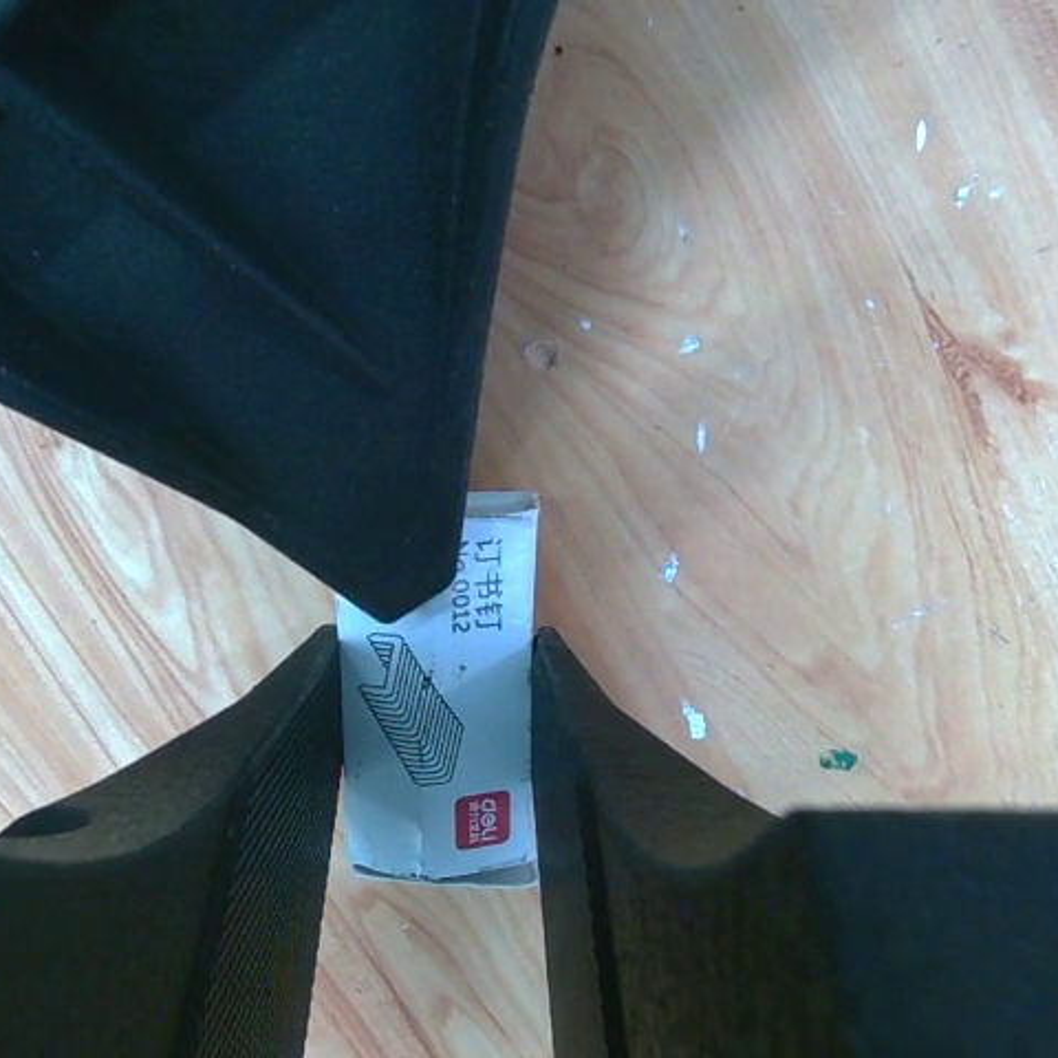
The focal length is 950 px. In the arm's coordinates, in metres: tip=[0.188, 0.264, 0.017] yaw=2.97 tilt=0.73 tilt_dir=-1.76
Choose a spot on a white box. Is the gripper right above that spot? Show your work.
White box: at (435, 666)
Going straight down, the gripper lands at: (438, 648)
Gap right in the image ~ 0.000 m
Gap up in the image ~ 0.002 m
Image right, in the arm's axes = (cos(yaw), sin(yaw)) = (cos(2.97), sin(2.97)) = (-0.985, 0.171)
Image up, in the arm's axes = (-sin(yaw), cos(yaw)) = (-0.171, -0.985)
Move = gap right * image right + gap up * image up = 0.000 * (-0.985, 0.171) + 0.002 * (-0.171, -0.985) = (0.000, -0.002) m
Target = tip + move = (0.188, 0.264) + (0.000, -0.002) = (0.188, 0.262) m
Distance to move = sqrt(0.000**2 + (-0.002)**2) = 0.002 m
Lined up (within 0.02 m)? 0.002 < 0.02, so yes
